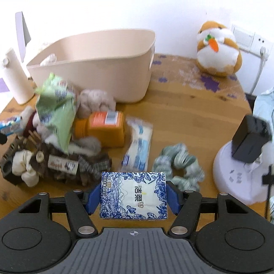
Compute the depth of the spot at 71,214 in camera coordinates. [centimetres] 6.5
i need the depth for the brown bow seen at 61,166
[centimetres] 20.2
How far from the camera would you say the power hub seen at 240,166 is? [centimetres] 20.2
